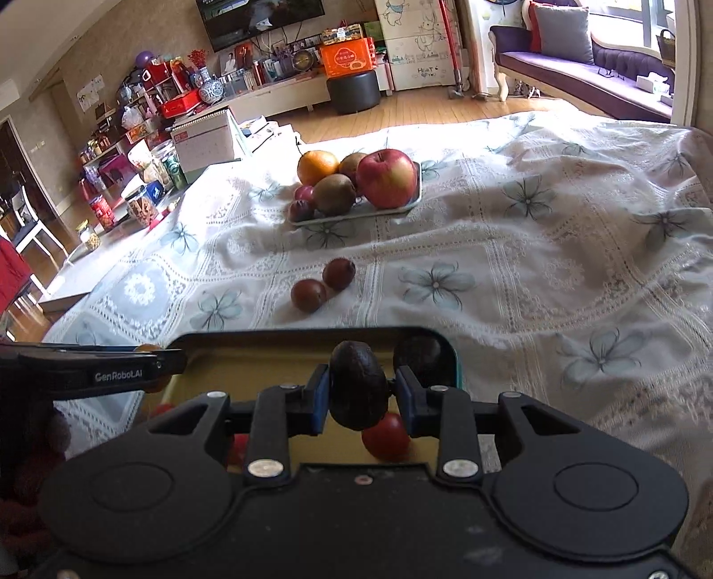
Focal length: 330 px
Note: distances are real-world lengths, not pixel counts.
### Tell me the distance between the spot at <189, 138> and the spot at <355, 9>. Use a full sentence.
The Euclidean distance from the spot at <189, 138> to the spot at <355, 9> measures 2.476 m.

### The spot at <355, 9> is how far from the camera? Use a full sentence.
By my estimate, the spot at <355, 9> is 2.184 m from the camera.

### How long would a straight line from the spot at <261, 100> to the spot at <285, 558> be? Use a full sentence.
The distance from the spot at <261, 100> to the spot at <285, 558> is 3.191 m.

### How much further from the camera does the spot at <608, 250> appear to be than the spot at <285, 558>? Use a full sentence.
The range offset of the spot at <608, 250> beyond the spot at <285, 558> is 0.224 m.

